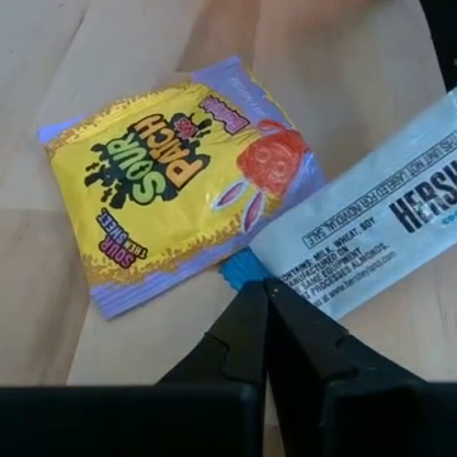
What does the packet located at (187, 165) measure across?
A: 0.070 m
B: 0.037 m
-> A
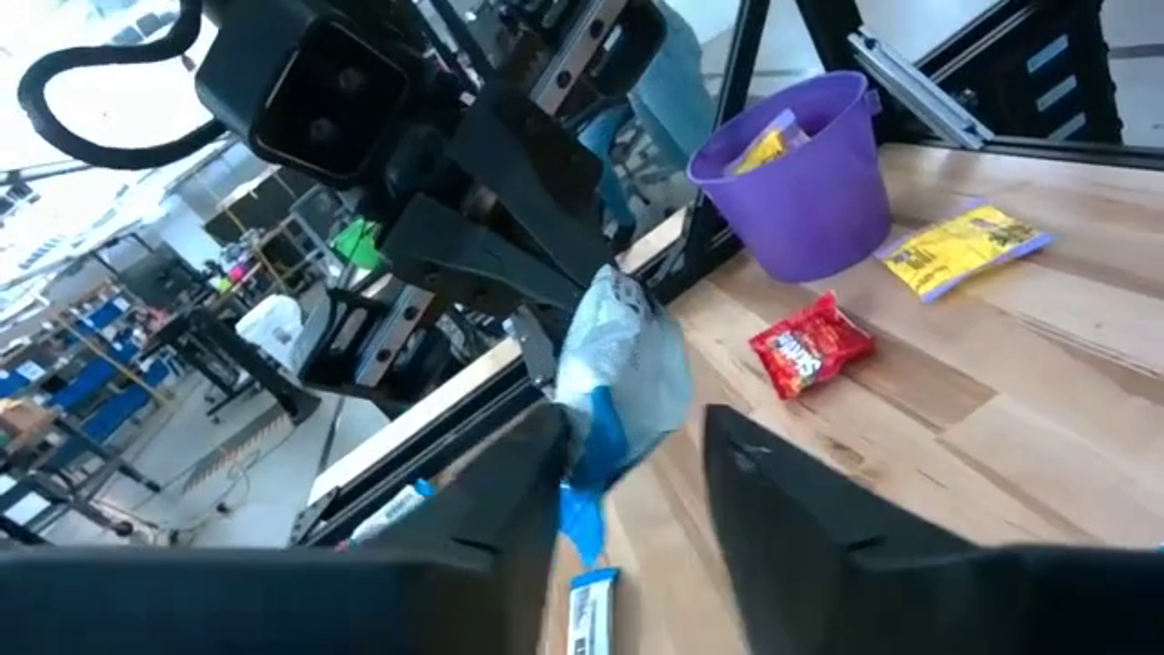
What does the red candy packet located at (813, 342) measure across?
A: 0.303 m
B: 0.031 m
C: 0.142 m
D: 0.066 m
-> D
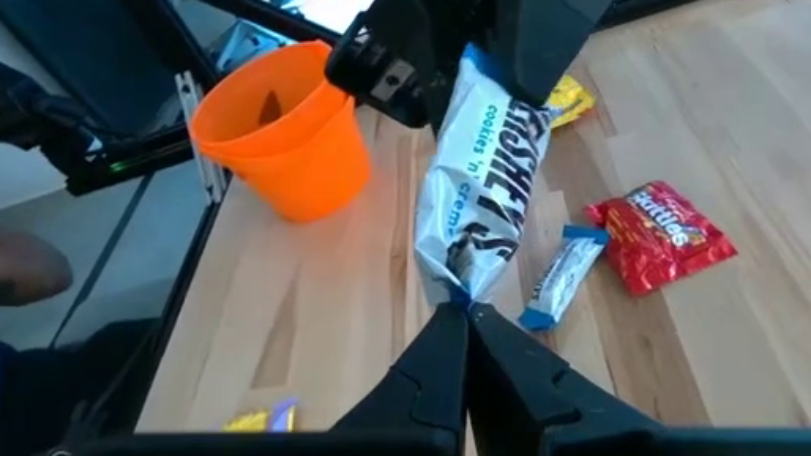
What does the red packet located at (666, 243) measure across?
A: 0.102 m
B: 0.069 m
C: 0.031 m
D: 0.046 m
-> B
